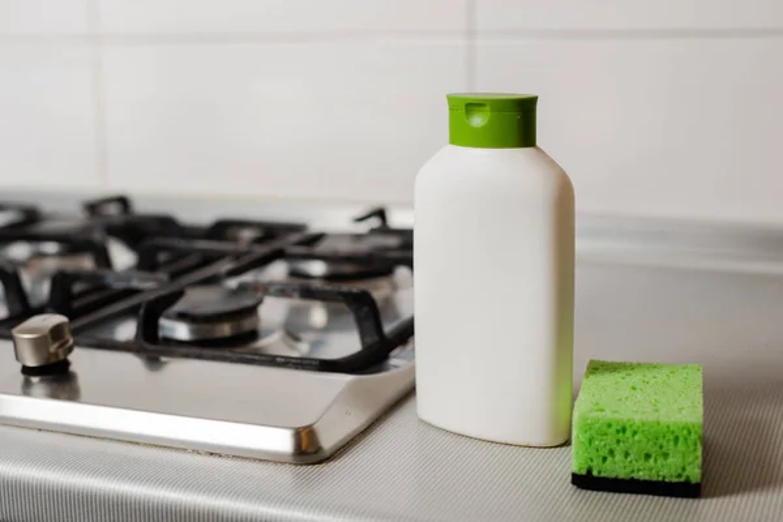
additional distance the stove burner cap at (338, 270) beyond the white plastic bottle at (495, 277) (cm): 28.9
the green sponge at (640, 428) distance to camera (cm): 78.2
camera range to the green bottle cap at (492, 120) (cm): 83.1
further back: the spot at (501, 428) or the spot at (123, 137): spot at (123, 137)
